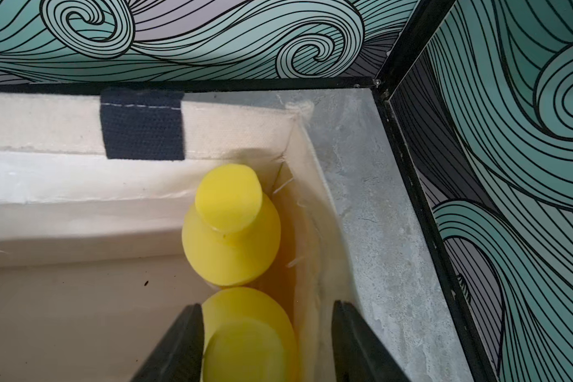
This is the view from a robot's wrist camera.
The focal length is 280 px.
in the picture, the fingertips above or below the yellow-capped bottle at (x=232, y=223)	below
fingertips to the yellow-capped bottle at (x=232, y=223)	3.6 cm
